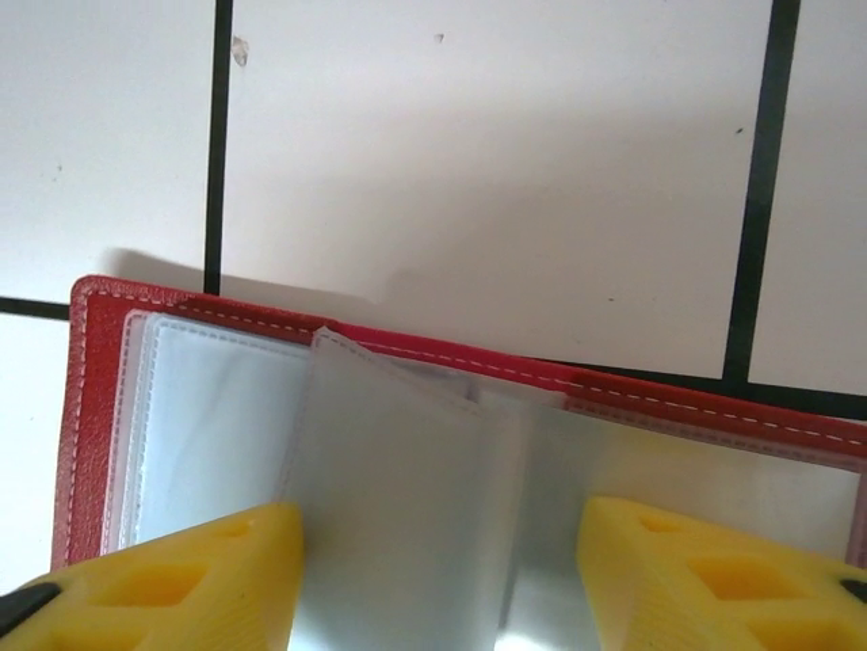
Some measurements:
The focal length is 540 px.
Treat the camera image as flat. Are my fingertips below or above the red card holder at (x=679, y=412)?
below
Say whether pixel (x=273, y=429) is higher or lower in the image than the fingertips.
higher
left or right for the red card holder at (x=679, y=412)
right
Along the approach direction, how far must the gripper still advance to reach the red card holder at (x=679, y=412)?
0.2 in
